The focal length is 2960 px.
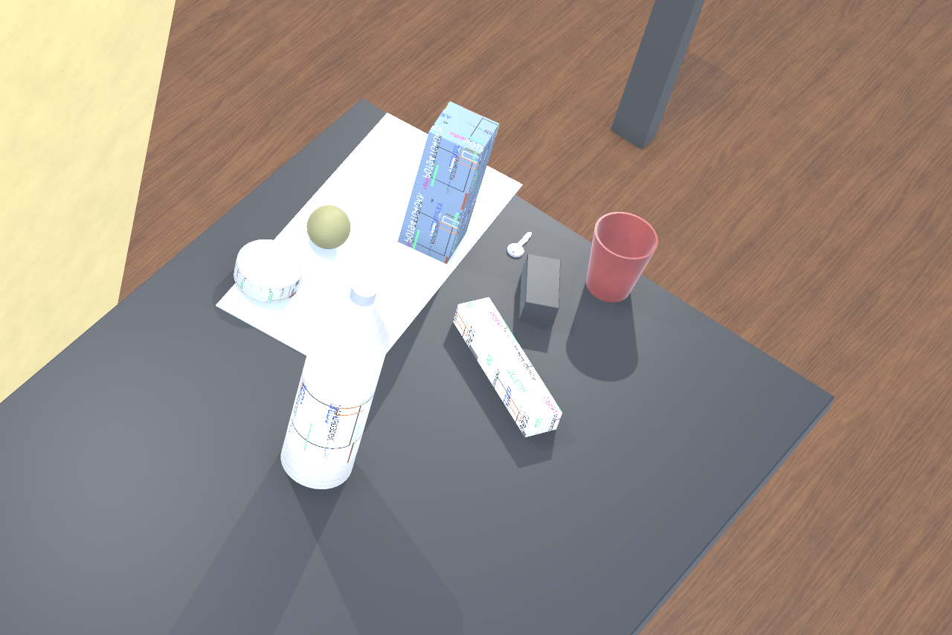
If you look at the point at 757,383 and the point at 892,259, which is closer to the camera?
the point at 757,383

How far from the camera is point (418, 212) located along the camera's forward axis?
3.81 m

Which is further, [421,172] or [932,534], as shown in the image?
[932,534]

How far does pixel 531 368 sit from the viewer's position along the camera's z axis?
3.71 metres

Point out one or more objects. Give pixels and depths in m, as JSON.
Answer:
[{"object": "cup", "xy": [619, 255], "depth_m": 3.796}, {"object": "ball", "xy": [328, 227], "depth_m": 3.783}]

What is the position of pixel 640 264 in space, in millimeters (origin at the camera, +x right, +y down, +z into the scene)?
(212, -68, 3813)

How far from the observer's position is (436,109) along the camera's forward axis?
5280mm

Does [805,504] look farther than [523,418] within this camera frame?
Yes

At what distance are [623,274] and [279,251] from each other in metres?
0.45

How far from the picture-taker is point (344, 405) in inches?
135.50

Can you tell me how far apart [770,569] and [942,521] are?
1.121 ft

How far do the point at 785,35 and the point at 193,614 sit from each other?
8.462ft

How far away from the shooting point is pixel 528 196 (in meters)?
5.18

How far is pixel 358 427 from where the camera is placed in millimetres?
3492

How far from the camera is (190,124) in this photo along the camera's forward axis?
5.12 meters

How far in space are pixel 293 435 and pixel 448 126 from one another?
0.47m

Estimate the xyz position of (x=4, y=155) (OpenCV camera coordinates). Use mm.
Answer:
(-630, -217, 3960)

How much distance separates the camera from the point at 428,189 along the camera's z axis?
3.78 m
